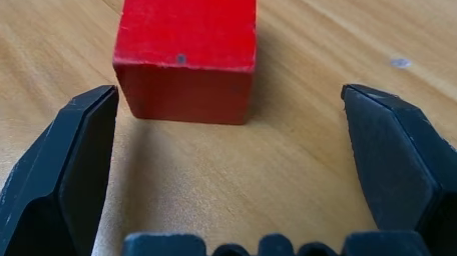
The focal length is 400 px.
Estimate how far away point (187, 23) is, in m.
0.112
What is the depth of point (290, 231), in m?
0.119
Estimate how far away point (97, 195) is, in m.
0.101
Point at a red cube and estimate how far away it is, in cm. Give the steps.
Pixel: (185, 25)
Endpoints: (116, 37), (256, 45)
Size in the image = √((256 - 116)² + (45 - 37)²) = 140 px
Physical size ≈ 3.9 cm
Distance from the camera = focal length · physical size / size in the image = 400 · 3.9 / 140 = 11.1 cm
